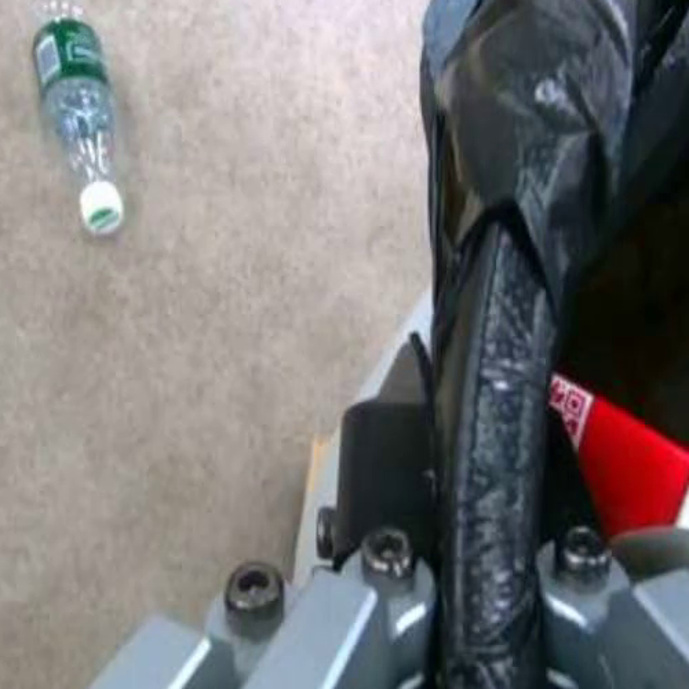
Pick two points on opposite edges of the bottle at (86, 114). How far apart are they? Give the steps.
Physical span ≈ 5.4 cm
Opposite edges: (49, 123), (113, 108)
Span in pixels = √((113 - 49)² + (123 - 108)²) = 66 px
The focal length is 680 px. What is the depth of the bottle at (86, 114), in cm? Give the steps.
Distance = focal length · physical span / span in pixels = 680 · 5.4 / 66 = 55.6 cm
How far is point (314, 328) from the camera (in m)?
0.636
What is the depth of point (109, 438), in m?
0.511
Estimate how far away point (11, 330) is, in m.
0.517
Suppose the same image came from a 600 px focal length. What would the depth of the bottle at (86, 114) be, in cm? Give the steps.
Distance = focal length · physical span / span in pixels = 600 · 5.4 / 66 = 49.1 cm
